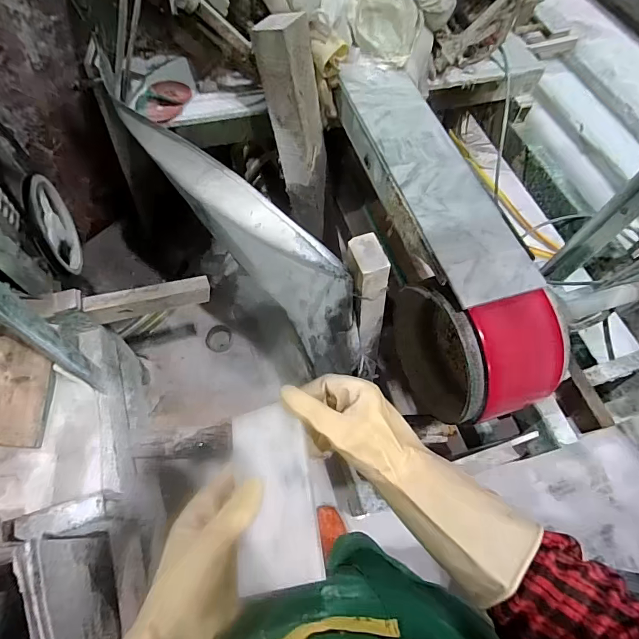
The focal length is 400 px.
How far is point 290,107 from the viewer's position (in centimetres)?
80.8

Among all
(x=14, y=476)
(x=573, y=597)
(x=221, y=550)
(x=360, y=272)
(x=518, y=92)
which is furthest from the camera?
(x=518, y=92)

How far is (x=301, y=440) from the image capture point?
1.178 ft

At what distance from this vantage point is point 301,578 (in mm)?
307

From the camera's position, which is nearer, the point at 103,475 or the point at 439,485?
the point at 439,485

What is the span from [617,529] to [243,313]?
133.5 cm

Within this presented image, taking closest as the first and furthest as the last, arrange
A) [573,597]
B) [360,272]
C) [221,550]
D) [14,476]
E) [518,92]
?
[573,597]
[221,550]
[360,272]
[14,476]
[518,92]

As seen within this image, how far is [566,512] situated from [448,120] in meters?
1.449

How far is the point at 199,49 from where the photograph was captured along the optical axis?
33.59 inches

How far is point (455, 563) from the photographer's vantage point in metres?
0.316

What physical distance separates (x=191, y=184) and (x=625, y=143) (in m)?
2.120

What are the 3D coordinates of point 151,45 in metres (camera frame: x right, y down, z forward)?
(-0.392, -0.638, 0.933)

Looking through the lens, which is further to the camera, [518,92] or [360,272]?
[518,92]

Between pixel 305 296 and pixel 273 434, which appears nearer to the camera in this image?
pixel 273 434

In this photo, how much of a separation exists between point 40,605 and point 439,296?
2.334ft

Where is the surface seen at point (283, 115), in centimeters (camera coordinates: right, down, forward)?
(-7.5, -42.1, 82.7)

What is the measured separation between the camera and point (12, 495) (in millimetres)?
743

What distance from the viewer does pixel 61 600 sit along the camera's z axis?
0.580 metres

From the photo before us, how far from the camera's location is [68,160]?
126.2 centimetres

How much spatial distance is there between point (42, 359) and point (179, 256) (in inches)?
29.63

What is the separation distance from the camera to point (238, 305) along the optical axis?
1.417 m

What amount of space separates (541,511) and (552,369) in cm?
80.9

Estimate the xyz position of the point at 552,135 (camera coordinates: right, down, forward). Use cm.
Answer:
(114.2, -90.3, 196.5)
